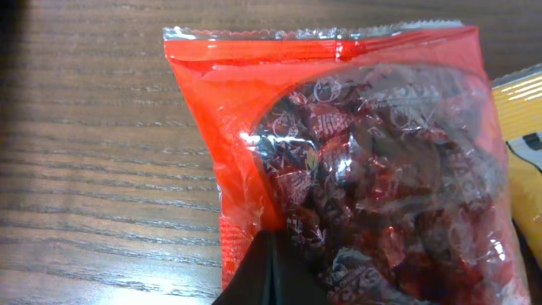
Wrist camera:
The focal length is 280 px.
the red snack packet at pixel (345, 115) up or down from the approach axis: up
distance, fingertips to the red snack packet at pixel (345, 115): 0.053 meters
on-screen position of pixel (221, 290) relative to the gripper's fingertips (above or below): below
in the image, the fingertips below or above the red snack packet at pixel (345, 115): below
